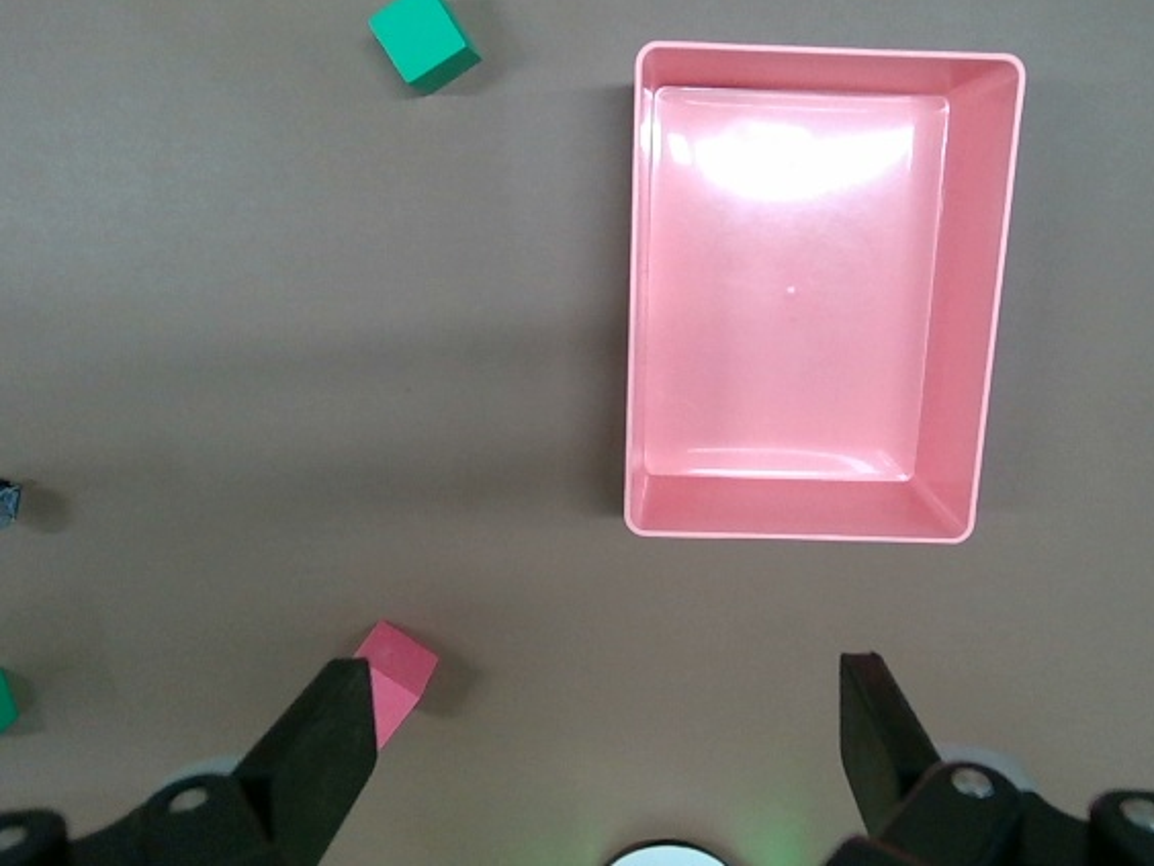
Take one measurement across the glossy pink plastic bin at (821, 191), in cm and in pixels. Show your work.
Real size ≈ 32.0 cm
Edge pixels: (812, 536), (831, 50)
Size in the image = √((831 - 812)² + (536 - 50)²) = 486 px
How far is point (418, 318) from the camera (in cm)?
61.3
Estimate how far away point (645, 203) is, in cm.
58.0
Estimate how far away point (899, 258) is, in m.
0.599
